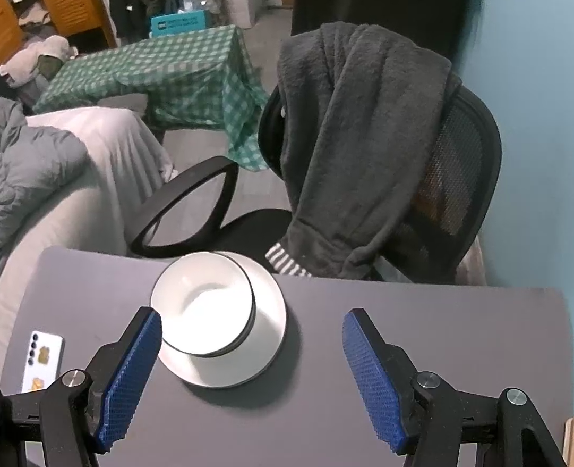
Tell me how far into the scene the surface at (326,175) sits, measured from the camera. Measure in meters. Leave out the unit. 0.564
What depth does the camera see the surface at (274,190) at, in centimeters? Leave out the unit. 133.2
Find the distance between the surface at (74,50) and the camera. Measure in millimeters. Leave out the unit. 1610
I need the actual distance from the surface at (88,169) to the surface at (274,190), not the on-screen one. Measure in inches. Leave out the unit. 28.6
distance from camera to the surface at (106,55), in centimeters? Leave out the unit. 140.2
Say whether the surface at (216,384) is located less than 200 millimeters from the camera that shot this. no
